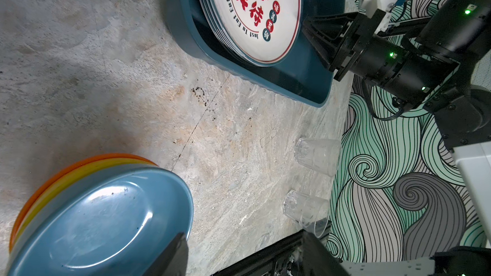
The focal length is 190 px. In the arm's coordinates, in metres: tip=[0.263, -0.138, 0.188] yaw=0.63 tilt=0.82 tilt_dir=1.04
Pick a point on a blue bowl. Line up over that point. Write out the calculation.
Blue bowl: pixel (89, 245)
Where the gripper would land: (163, 182)
Gap right in the picture ≈ -0.050 m
Gap up in the picture ≈ -0.044 m
Picture right, in the arm's axes = (cos(yaw), sin(yaw)) = (cos(0.63), sin(0.63)) = (0.808, 0.589)
Picture up, in the arm's axes = (-sin(yaw), cos(yaw)) = (-0.589, 0.808)
Move = gap right × picture right + gap up × picture up = -0.050 × (0.808, 0.589) + (-0.044) × (-0.589, 0.808) = (-0.014, -0.065) m
Goal = tip + move = (0.263, -0.138) + (-0.014, -0.065) = (0.249, -0.203) m
Length of the move = √((-0.014)² + (-0.065)²) = 0.066 m
Lined up before the move (within 0.02 m)? 0.066 ≥ 0.02, so no
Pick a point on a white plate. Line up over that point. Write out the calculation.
White plate: pixel (261, 24)
Where the gripper would land: (163, 182)
Gap right in the picture ≈ 0.185 m
Gap up in the picture ≈ 0.169 m
Picture right, in the arm's axes = (cos(yaw), sin(yaw)) = (cos(0.63), sin(0.63)) = (0.808, 0.589)
Picture up, in the arm's axes = (-sin(yaw), cos(yaw)) = (-0.589, 0.808)
Move = gap right × picture right + gap up × picture up = 0.185 × (0.808, 0.589) + 0.169 × (-0.589, 0.808) = (0.050, 0.246) m
Goal = tip + move = (0.263, -0.138) + (0.050, 0.246) = (0.313, 0.108) m
Length of the move = √(0.050² + 0.246²) = 0.251 m
Lined up before the move (within 0.02 m)? 0.251 ≥ 0.02, so no
